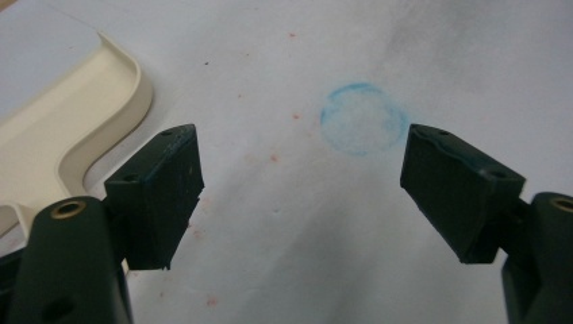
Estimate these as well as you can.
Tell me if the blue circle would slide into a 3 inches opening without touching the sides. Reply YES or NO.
YES
